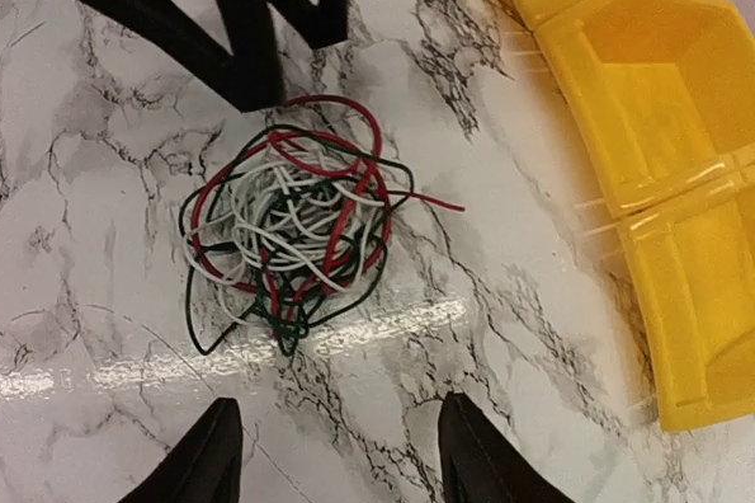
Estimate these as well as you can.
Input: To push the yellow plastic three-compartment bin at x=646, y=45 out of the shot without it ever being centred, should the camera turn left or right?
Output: left
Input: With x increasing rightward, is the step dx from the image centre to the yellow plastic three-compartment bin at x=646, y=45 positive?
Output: yes
